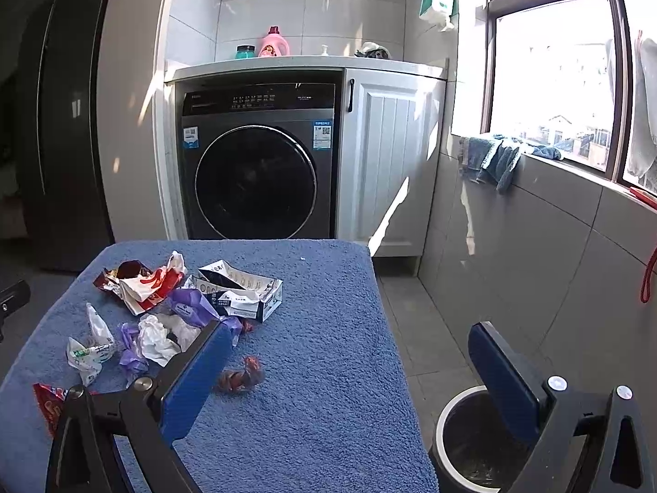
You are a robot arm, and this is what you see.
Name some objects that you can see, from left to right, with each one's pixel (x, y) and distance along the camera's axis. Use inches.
- purple plastic wrapper: [133, 363]; 8.5 in
- crumpled clear plastic wrapper: [140, 289]; 12.8 in
- crumpled white tissue: [154, 343]; 9.7 in
- crumpled white tissue: [185, 334]; 10.8 in
- purple plastic wrapper: [190, 304]; 10.2 in
- purple plastic wrapper: [235, 325]; 11.4 in
- crumpled clear plastic wrapper: [243, 380]; 9.3 in
- teal jar: [243, 51]; 46.5 in
- washing machine: [257, 161]; 37.4 in
- pink detergent bottle: [273, 44]; 46.9 in
- blue cloth: [492, 158]; 27.1 in

